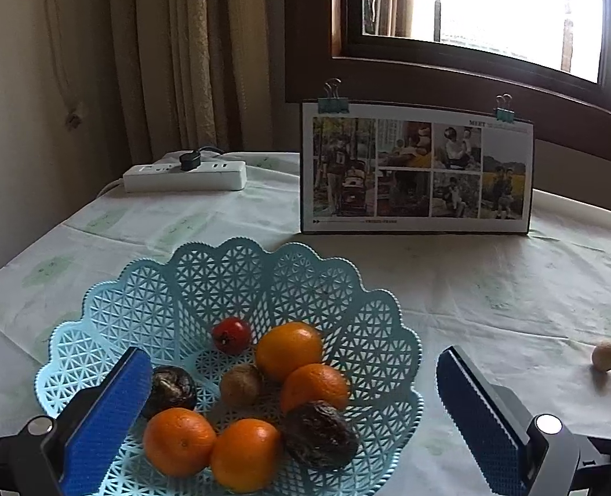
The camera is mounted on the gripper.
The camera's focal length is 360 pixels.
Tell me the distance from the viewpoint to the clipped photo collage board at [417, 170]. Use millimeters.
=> about 371mm
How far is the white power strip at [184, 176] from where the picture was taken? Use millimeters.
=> about 473mm
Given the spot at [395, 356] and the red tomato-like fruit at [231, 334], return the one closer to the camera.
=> the spot at [395, 356]
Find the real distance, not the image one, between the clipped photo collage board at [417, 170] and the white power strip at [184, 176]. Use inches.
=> about 12.2in
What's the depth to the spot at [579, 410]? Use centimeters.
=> about 18.2cm
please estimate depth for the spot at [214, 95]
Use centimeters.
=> about 70.7cm
